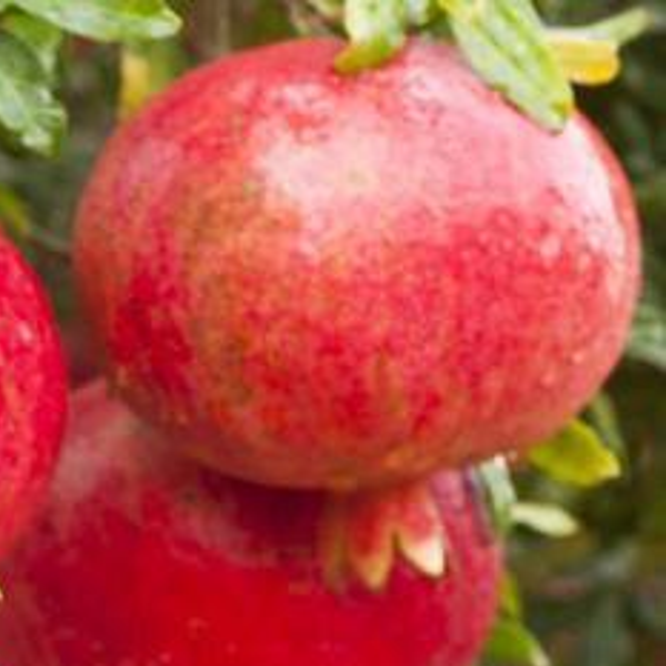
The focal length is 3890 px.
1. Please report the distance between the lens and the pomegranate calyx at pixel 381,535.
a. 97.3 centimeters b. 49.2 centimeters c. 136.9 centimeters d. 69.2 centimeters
d.
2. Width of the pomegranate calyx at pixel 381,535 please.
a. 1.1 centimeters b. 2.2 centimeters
b.
